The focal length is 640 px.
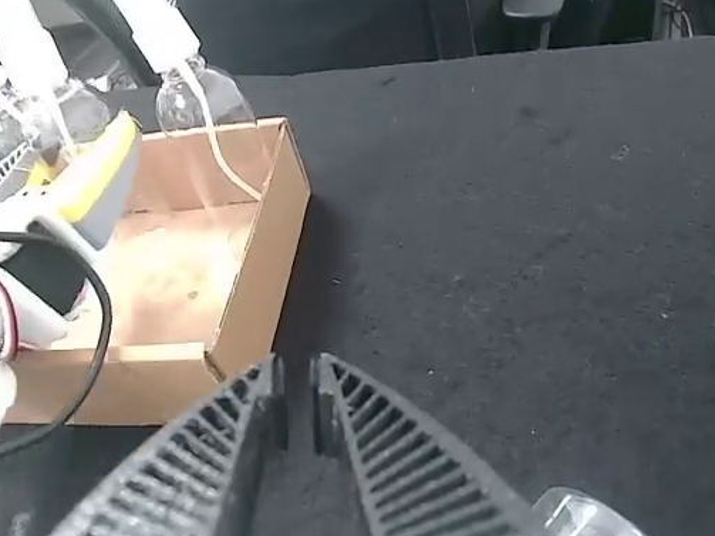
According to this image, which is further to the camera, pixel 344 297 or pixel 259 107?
pixel 259 107

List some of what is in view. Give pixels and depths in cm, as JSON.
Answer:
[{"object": "box", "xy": [255, 286], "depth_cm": 28.1}]

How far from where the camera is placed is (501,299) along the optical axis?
0.933 ft

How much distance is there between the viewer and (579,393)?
0.793 ft

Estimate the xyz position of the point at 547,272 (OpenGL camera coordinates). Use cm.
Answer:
(8.6, -0.2, -28.9)

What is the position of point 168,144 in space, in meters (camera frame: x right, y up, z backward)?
(-0.099, 0.065, -0.340)

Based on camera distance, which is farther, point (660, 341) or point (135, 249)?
point (135, 249)

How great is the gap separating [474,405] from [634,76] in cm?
23.4

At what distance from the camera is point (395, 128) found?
398 mm

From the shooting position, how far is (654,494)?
8.21 inches

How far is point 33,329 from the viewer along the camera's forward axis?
0.238 meters

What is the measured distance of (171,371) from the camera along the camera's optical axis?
0.808ft

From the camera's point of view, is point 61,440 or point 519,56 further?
point 519,56

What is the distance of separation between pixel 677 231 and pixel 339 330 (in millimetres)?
158

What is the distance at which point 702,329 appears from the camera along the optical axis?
249mm

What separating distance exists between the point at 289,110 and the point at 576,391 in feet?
0.930

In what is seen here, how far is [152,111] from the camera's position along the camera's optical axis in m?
0.485
